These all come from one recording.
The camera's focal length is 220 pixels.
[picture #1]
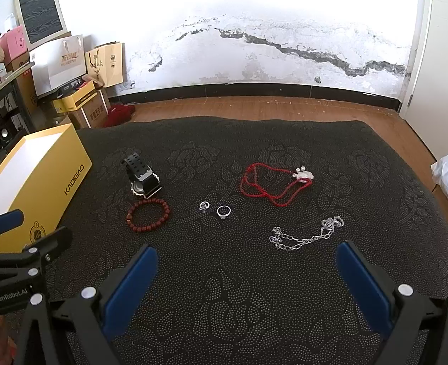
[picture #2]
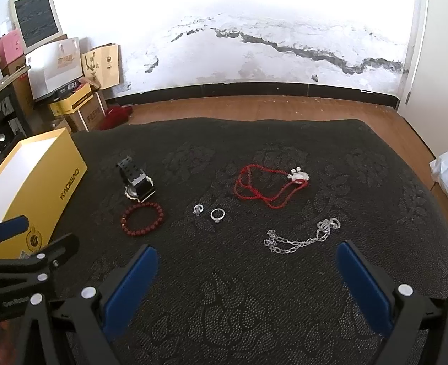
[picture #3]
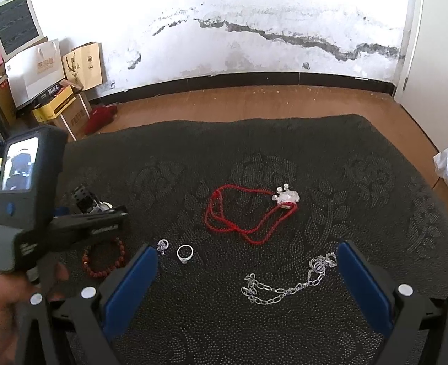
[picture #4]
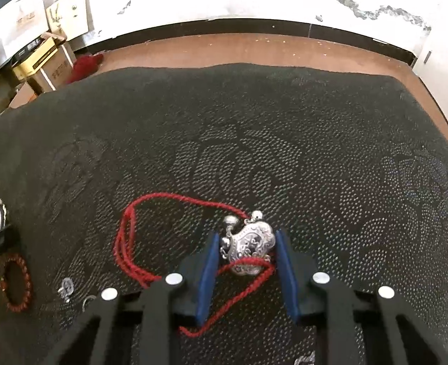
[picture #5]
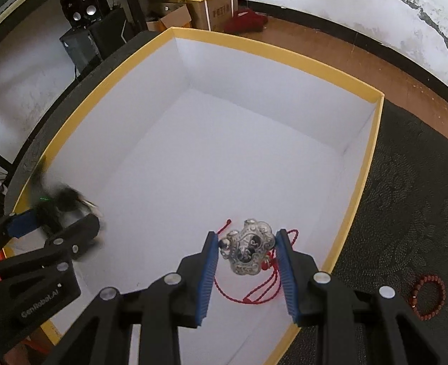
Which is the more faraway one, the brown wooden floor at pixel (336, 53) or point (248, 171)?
brown wooden floor at pixel (336, 53)
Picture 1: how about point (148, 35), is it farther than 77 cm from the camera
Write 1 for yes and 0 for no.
1
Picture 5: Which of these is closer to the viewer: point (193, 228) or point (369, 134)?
point (369, 134)
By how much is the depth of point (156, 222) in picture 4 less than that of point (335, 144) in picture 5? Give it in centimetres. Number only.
8.8
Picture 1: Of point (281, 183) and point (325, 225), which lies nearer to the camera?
point (325, 225)
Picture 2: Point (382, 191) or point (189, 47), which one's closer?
point (382, 191)
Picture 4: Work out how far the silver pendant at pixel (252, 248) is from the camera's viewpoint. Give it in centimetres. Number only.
11.5
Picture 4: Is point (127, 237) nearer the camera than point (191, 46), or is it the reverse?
point (127, 237)
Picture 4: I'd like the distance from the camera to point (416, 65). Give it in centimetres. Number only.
87.9
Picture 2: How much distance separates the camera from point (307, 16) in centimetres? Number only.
105.6
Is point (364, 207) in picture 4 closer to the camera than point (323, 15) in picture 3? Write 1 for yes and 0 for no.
1
